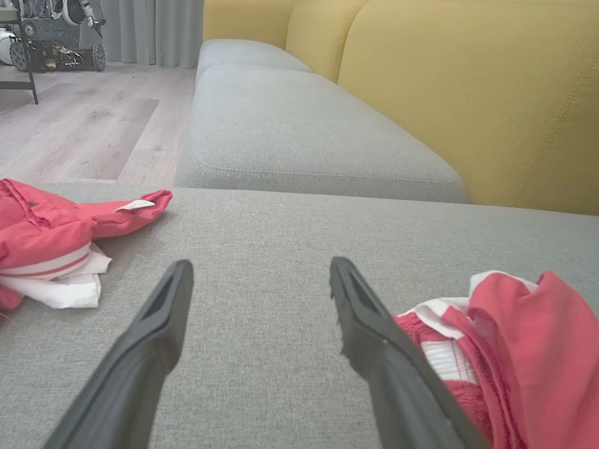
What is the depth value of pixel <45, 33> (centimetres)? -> 251.3
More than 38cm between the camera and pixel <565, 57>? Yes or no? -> yes
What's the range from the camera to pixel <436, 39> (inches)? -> 36.5
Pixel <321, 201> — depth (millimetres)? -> 448
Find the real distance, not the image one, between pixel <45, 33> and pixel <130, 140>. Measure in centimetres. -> 191.5
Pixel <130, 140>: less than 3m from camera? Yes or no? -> yes
